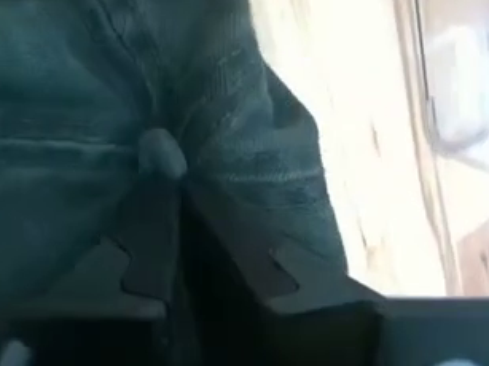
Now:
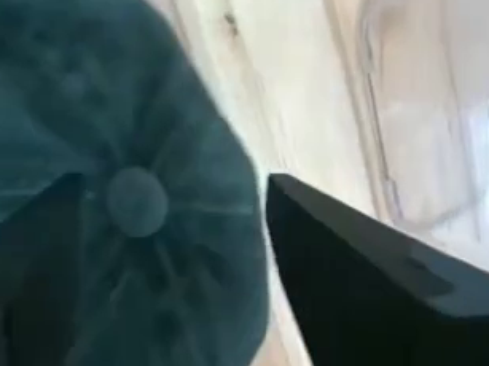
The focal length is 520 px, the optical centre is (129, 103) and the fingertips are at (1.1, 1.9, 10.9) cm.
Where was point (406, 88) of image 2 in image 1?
[451, 5]
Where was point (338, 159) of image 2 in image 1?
[379, 82]
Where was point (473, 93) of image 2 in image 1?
out of view
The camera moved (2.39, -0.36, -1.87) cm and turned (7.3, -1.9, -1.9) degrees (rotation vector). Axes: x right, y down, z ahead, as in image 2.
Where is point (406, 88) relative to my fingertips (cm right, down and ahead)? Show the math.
Match in image 1: (451, 5)
Lens distortion: small
Without the rotation = (451, 5) rotated by (-7.3, 1.9, 1.9) degrees = (472, 82)
Parallax in x = 472 - 406 = 66 px
Pixels from centre = 472 - 129 = 343 px
Depth = (focal length · move right - pixels from centre · move ahead) / parallax = (520 · 2.39 - 343 · (-1.87)) / 66 = (1242.8 - (-641.41)) / 66 = 1884.21 / 66 = 28.5 cm
Right of the camera ≈ 15.4 cm
Down from the camera ≈ -0.8 cm
From the fingertips = (right, down, depth) - fingertips = (15.4, -0.8, 28.5) - (1.1, 1.9, 10.9) = (14.3, -2.7, 17.6) cm
Would closing now pinch that exact spot? no
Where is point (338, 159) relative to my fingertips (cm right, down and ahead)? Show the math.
Match in image 1: (379, 82)
Lens distortion: small
Without the rotation = (379, 82) rotated by (-7.3, 1.9, 1.9) degrees = (401, 157)
Parallax in x = 401 - 338 = 63 px
Pixels from centre = 401 - 129 = 272 px
Depth = (focal length · move right - pixels from centre · move ahead) / parallax = (520 · 2.39 - 272 · (-1.87)) / 63 = (1242.8 - (-508.64)) / 63 = 1751.44 / 63 = 27.8 cm
Right of the camera = (x - centre x) · depth / focal length = (338 - 129) · 27.8 / 520 = 11.2 cm
Down from the camera = (y - centre y) · depth / focal length = (159 - 103) · 27.8 / 520 = 3.0 cm
From the fingertips = (right, down, depth) - fingertips = (11.2, 3.0, 27.8) - (1.1, 1.9, 10.9) = (10.1, 1.1, 16.9) cm
Would closing now pinch that exact spot? no
